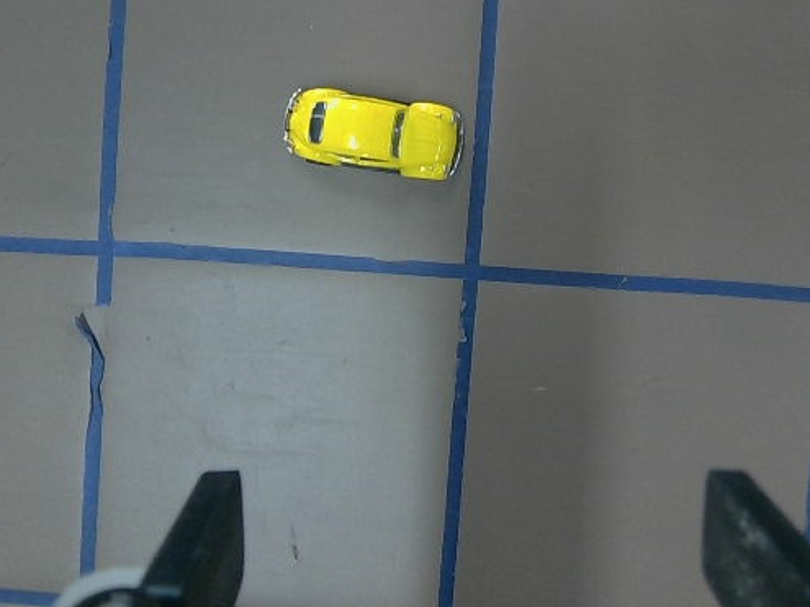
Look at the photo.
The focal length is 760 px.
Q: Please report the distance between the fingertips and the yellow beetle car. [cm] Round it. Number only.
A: 34
